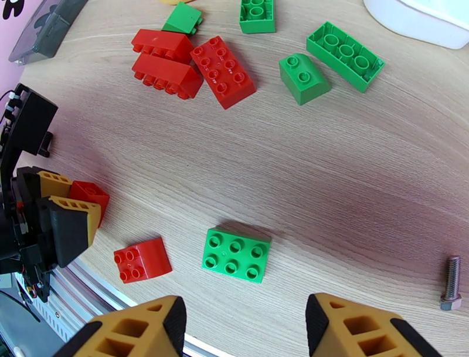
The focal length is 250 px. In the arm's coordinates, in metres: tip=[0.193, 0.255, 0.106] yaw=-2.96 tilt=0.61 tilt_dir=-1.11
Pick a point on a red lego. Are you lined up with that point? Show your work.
Red lego: pixel (230, 83)
Where the gripper would land, going straight down: (267, 266)
Offset right in the picture ≈ -0.026 m
Offset up in the picture ≈ 0.140 m
Picture right, in the arm's axes = (cos(yaw), sin(yaw)) = (cos(-2.96), sin(-2.96)) = (-0.984, -0.181)
Picture up, in the arm's axes = (-sin(yaw), cos(yaw)) = (0.181, -0.984)
Move = offset right · picture right + offset up · picture up = -0.026 · (-0.984, -0.181) + 0.140 · (0.181, -0.984) = (0.051, -0.133) m
New position = tip + move = (0.193, 0.255) + (0.051, -0.133) = (0.244, 0.122) m
Distance to move = √(0.051² + (-0.133)²) = 0.142 m
Lined up (within 0.02 m)? 0.142 ≥ 0.02, so no
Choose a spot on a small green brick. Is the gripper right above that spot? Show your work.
Small green brick: pixel (231, 254)
Where the gripper would land, going straight down: (267, 266)
Offset right in the picture ≈ -0.026 m
Offset up in the picture ≈ 0.009 m
Picture right, in the arm's axes = (cos(yaw), sin(yaw)) = (cos(-2.96), sin(-2.96)) = (-0.984, -0.181)
Picture up, in the arm's axes = (-sin(yaw), cos(yaw)) = (0.181, -0.984)
Move = offset right · picture right + offset up · picture up = -0.026 · (-0.984, -0.181) + 0.009 · (0.181, -0.984) = (0.027, -0.004) m
New position = tip + move = (0.193, 0.255) + (0.027, -0.004) = (0.220, 0.251) m
Distance to move = √(0.027² + (-0.004)²) = 0.027 m
Lined up (within 0.02 m)? 0.027 ≥ 0.02, so no
